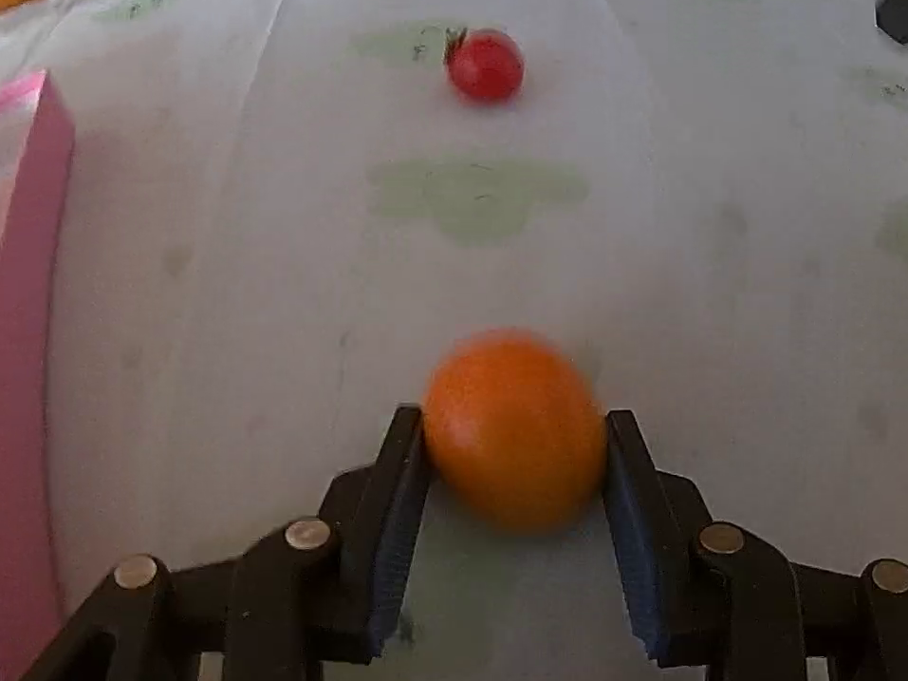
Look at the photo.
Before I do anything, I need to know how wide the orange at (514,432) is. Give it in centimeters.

~3.9 cm

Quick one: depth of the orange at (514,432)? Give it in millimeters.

~98 mm

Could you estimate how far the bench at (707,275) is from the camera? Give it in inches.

~6.4 in

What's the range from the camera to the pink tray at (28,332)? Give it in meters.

~0.114 m

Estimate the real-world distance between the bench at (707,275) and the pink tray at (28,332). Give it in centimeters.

~19.2 cm

